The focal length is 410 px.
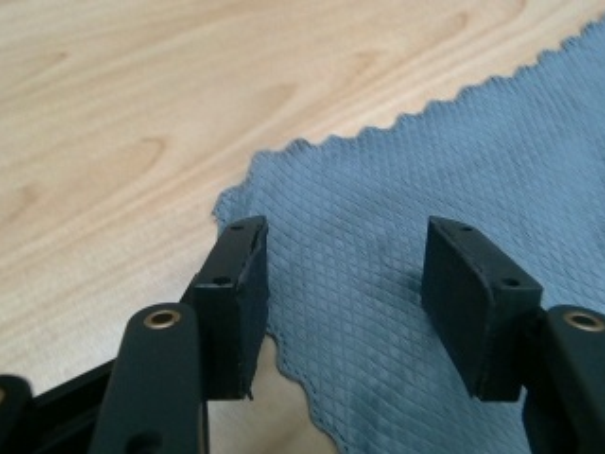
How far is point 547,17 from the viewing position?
170 millimetres

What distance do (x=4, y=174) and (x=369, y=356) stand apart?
0.416 feet

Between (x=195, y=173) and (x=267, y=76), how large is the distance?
5.0 centimetres

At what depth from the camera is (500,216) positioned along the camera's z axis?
0.12 metres

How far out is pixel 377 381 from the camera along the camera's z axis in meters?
0.10

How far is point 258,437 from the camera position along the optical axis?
93 millimetres

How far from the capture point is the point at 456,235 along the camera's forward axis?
8.5 centimetres

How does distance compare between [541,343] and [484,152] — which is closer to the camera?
[541,343]

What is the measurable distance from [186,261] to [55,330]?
37 millimetres

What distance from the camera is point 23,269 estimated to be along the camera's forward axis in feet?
0.38

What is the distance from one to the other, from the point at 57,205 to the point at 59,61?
2.77 inches

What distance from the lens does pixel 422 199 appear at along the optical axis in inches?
4.92

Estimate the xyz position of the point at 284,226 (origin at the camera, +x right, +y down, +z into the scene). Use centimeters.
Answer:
(-0.5, 0.0, 11.9)

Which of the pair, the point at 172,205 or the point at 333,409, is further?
the point at 172,205

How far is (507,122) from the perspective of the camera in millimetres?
140

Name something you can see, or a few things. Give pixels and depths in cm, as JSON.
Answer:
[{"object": "cloth", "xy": [520, 161], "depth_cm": 13.2}]

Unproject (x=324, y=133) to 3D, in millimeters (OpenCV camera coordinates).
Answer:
(7, -32, 139)

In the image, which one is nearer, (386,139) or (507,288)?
(507,288)
